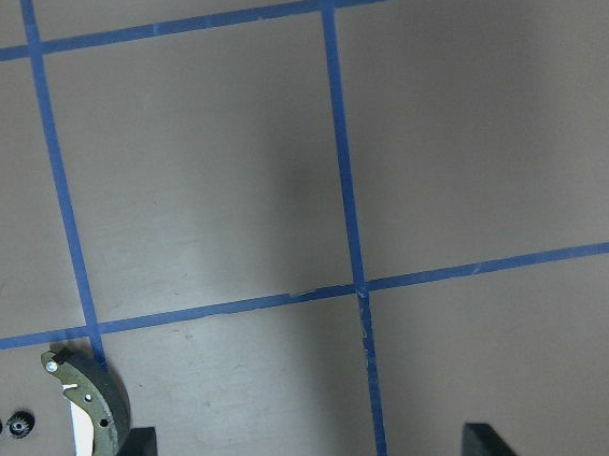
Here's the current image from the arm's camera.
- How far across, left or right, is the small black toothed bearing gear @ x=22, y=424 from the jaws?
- left: 0.232 m
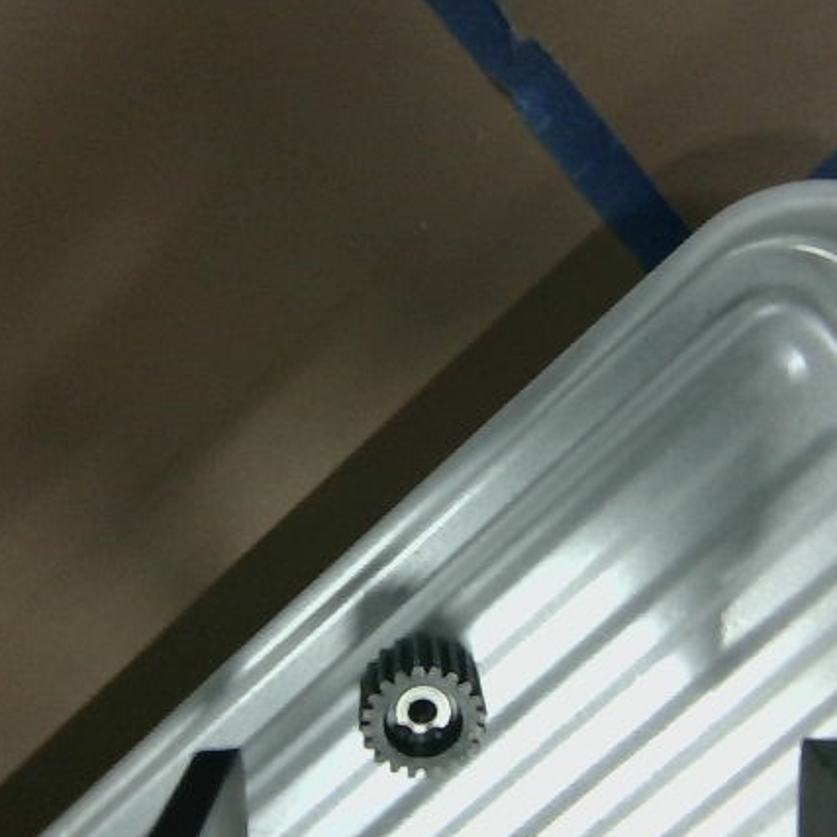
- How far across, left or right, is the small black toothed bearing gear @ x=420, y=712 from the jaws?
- left: 0.017 m
